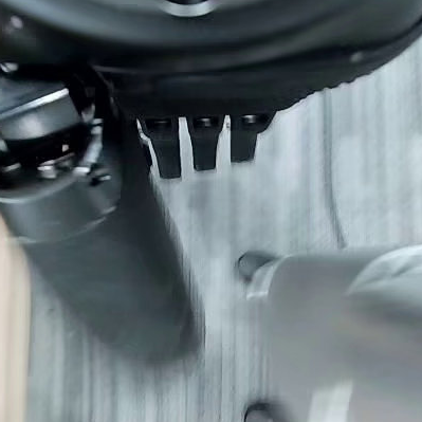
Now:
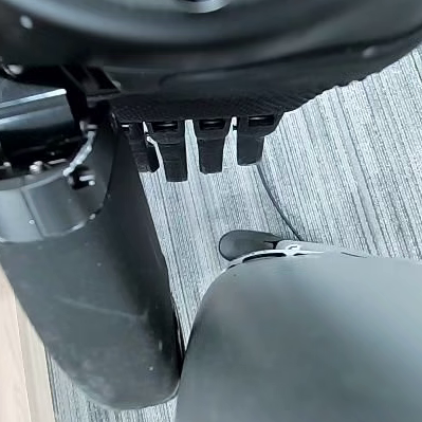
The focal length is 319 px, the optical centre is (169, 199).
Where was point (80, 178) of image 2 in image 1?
moved
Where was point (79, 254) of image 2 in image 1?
moved
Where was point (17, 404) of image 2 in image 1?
out of view
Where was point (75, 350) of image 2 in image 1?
moved
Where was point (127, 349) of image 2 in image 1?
moved
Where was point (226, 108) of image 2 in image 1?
on the gripper
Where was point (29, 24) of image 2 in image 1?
on the gripper
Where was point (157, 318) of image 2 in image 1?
on the gripper
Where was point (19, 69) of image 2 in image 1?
on the gripper
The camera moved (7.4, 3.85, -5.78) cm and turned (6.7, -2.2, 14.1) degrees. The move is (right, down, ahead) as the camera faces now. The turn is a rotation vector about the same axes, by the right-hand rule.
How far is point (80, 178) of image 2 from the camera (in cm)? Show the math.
Same point in image 1: it moved, so can't triangulate
Depth ≈ 5.8 cm
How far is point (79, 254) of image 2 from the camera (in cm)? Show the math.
Same point in image 1: it moved, so can't triangulate
Depth ≈ 6.3 cm
